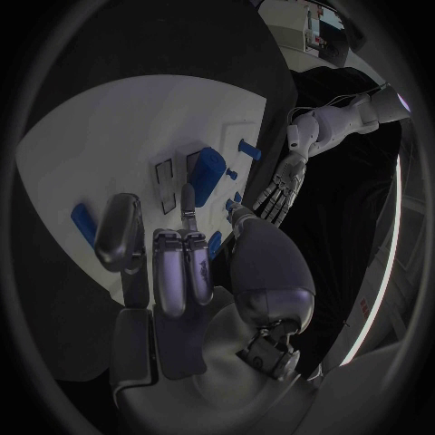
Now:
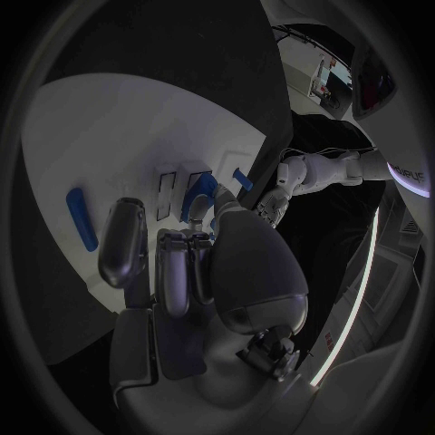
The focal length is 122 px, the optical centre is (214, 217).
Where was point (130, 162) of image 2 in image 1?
[124, 164]
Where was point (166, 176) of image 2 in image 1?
[161, 165]
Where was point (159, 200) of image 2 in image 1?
[161, 193]
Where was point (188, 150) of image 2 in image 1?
[181, 134]
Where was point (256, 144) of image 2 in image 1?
[258, 110]
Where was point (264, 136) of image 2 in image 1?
[264, 99]
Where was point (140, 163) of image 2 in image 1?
[134, 161]
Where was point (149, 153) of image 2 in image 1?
[141, 149]
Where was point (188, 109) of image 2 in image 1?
[168, 93]
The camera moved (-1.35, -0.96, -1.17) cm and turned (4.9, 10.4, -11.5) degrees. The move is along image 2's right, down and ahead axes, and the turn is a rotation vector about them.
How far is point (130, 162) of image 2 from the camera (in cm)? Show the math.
In image 1: (124, 164)
Lens distortion: too large to triangulate
Estimated depth ≈ 8.6 cm
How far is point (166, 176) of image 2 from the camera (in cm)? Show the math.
In image 1: (161, 165)
Lens distortion: too large to triangulate
Estimated depth ≈ 11.2 cm
